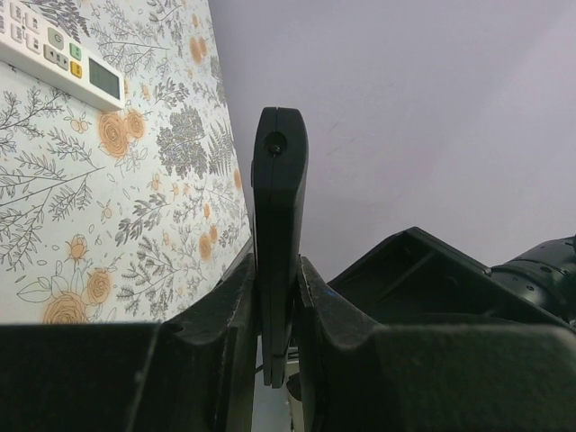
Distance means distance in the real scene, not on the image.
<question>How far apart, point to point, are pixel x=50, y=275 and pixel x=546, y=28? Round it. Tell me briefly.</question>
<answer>81 centimeters</answer>
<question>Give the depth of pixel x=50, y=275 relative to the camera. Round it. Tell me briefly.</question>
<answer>Pixel x=50, y=275 sits about 25 centimeters away.</answer>
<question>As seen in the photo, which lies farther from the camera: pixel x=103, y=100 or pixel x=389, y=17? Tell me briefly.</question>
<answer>Pixel x=389, y=17, I'd say.</answer>
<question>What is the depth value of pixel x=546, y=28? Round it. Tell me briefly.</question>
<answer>Its depth is about 60 centimeters.</answer>
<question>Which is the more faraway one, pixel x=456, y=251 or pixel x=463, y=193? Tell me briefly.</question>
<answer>Pixel x=463, y=193 is deeper.</answer>
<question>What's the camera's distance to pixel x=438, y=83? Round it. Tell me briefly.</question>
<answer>About 65 centimeters from the camera.</answer>
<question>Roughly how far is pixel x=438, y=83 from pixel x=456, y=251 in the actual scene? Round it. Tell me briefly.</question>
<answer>It comes to 58 centimeters.</answer>
